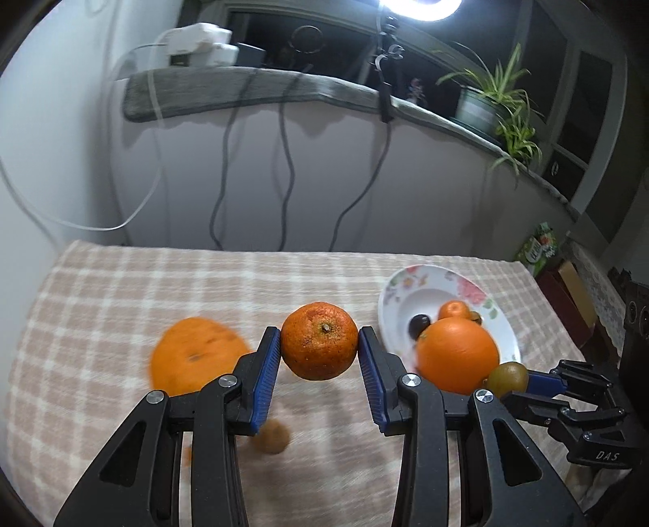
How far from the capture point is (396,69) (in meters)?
0.355

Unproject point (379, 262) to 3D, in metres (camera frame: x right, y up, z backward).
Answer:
(0.076, 0.009, -0.309)

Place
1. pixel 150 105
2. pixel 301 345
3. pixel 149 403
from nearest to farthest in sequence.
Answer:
pixel 149 403, pixel 301 345, pixel 150 105

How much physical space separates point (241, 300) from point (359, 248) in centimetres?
37.9

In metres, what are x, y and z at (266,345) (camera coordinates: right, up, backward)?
(-0.023, -0.033, -0.102)

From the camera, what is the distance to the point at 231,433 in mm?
60

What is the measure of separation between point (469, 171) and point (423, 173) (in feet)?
0.427

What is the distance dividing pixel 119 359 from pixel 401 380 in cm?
20.6

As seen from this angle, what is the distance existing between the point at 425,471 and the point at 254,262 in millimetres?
244

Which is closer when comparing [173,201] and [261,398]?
[261,398]

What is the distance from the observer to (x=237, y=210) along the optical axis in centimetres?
42.8

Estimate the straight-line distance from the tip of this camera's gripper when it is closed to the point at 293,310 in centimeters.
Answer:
10.0

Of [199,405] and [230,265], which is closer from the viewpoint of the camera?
[199,405]

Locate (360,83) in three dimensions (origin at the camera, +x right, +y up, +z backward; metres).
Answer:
(0.072, 0.332, -0.349)

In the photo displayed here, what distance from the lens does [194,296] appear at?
20.9 cm

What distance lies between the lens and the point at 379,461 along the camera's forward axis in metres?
0.139

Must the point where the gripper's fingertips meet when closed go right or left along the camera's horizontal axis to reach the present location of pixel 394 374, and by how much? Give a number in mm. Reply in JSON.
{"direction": "right", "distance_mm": 27}

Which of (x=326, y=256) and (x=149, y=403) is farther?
(x=326, y=256)

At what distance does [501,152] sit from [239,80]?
0.562 metres

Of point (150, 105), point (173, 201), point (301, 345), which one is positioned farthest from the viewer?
point (173, 201)

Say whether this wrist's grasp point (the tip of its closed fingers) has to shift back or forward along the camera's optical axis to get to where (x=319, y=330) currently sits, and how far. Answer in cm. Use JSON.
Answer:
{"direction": "back", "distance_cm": 2.3}

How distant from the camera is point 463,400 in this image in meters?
0.065

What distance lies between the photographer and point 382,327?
190 mm

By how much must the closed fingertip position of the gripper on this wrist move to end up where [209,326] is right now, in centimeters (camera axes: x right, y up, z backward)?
(-6.9, -0.1, -1.2)

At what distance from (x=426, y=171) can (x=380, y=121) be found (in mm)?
149

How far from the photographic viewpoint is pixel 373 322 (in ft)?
0.777

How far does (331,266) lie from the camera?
0.929 ft
